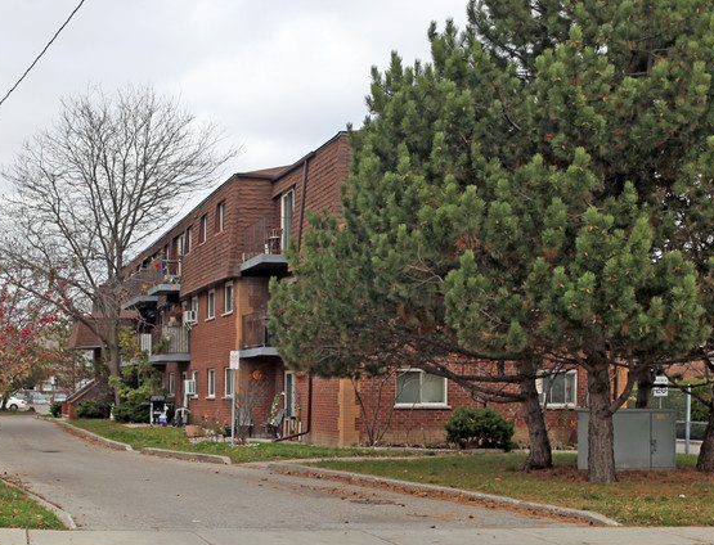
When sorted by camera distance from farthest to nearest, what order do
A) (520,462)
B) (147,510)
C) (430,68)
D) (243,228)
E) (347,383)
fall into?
(243,228), (347,383), (520,462), (430,68), (147,510)

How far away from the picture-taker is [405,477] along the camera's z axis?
1777 cm

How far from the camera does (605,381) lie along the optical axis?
635 inches

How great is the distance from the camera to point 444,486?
642 inches

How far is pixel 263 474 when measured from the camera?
1981cm

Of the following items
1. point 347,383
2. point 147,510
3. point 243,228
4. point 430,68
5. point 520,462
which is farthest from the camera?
point 243,228

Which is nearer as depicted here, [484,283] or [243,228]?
[484,283]

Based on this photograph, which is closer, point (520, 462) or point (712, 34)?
point (712, 34)

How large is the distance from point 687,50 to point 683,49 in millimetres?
165

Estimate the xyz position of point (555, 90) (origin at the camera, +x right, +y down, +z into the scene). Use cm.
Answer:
(275, -253, 1383)

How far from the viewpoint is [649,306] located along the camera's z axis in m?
13.6

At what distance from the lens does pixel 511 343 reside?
13784 millimetres

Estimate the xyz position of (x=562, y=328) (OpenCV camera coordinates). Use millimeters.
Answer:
(2785, 757, 13443)

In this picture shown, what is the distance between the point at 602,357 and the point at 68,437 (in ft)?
82.8

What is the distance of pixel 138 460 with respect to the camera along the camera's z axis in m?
24.0

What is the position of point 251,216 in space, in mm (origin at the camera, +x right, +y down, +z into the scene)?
(-3338, -1771, 31581)

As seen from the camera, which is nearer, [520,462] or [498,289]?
[498,289]

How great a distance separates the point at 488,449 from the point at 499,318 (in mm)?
11327

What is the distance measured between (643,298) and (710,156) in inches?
82.7

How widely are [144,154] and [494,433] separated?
20.7 meters

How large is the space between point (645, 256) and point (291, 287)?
8.35 meters

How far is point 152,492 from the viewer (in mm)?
15892

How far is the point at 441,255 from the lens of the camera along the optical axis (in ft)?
47.9
